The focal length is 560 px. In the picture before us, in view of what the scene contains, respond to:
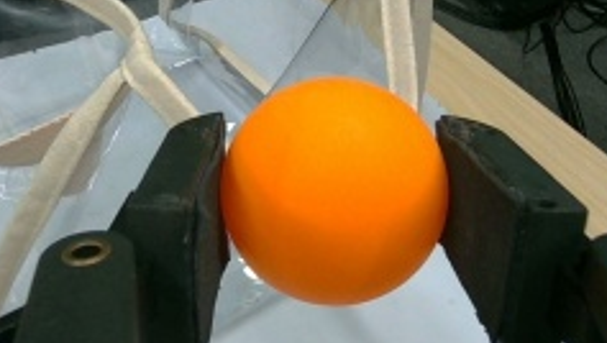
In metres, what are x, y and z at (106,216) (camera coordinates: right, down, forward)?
(-0.119, 0.027, 0.336)

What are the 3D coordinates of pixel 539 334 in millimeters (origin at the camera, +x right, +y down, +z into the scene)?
(32, 22, 77)

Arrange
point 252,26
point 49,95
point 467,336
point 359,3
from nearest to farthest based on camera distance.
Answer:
point 359,3
point 467,336
point 49,95
point 252,26

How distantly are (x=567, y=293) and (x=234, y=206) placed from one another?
49mm

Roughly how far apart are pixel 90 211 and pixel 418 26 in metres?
0.22

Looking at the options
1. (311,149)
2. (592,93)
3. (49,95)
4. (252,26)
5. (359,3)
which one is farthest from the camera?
(592,93)

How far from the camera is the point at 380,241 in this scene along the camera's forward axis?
0.08 metres

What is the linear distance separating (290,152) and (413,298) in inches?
10.20

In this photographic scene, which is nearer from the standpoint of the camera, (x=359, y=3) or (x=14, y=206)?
(x=359, y=3)

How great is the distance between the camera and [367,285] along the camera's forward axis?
88mm

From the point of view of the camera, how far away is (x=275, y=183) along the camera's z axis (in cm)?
8.5

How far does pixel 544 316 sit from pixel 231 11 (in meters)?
0.44

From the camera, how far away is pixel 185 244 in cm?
7.2

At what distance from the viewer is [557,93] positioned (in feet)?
4.70

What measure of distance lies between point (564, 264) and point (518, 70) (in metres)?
1.53

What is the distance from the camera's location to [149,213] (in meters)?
0.07

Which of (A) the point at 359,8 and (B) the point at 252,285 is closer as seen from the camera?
(A) the point at 359,8

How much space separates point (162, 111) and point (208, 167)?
0.07 meters

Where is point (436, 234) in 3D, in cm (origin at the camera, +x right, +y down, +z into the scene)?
(2.2, 1.0, 9.2)

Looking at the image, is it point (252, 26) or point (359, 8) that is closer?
point (359, 8)

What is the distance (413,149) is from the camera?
0.289ft

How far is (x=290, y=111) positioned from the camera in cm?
9.0

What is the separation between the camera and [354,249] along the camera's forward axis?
0.08 m
